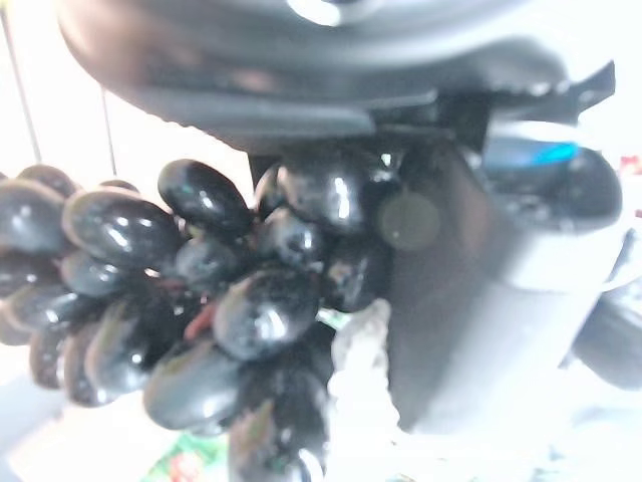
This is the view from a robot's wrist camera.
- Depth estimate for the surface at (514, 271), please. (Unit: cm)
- 5.5 centimeters
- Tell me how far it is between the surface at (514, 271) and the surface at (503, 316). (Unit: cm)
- 1.1 centimeters
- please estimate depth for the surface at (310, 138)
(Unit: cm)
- 6.8 centimeters
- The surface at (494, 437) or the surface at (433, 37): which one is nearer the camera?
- the surface at (433, 37)
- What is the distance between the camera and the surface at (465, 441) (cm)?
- 8.5 centimeters
